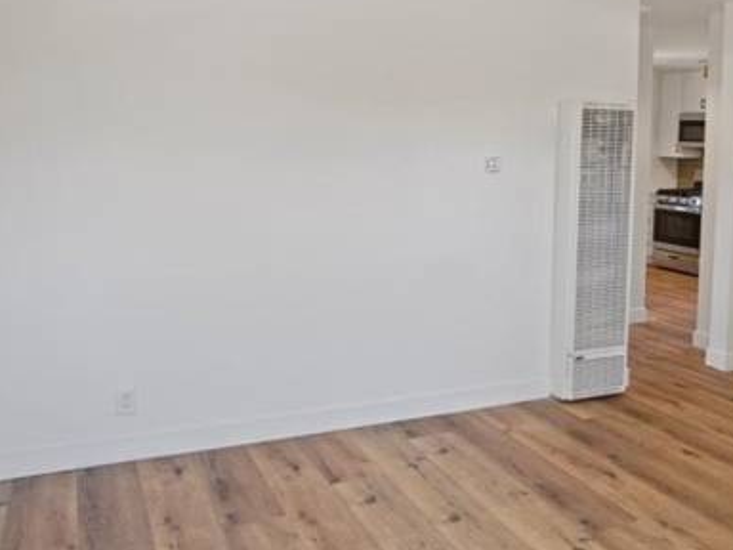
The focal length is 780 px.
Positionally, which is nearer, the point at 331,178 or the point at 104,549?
the point at 104,549

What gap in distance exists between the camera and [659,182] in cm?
951

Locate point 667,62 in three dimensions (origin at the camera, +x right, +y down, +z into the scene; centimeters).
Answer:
(339, -240, 821)

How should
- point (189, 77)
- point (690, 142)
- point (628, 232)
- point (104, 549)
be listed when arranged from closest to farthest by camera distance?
point (104, 549) < point (189, 77) < point (628, 232) < point (690, 142)

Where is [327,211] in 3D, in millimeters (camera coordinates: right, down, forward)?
(-176, -326, 3977)

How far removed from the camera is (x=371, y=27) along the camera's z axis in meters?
3.90

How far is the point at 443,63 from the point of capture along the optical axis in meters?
4.06

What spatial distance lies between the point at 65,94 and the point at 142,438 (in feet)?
5.13

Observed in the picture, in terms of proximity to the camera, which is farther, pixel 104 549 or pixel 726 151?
pixel 726 151

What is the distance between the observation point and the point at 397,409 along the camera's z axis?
4258 millimetres

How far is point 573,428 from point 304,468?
139 cm

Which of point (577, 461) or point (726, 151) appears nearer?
point (577, 461)

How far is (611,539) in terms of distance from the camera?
2907 mm

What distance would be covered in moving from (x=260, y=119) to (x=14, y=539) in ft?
6.34

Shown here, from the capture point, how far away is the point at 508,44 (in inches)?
164

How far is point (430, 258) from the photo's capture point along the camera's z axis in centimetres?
420

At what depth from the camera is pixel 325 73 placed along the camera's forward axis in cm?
386

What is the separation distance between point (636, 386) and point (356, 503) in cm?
217

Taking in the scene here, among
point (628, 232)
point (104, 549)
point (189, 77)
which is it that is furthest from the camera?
point (628, 232)

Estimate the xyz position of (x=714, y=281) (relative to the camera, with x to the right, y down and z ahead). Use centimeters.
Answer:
(236, 6, 498)

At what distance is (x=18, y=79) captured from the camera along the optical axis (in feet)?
11.5

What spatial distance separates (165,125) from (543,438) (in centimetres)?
235

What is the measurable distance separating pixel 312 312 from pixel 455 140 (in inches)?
45.9
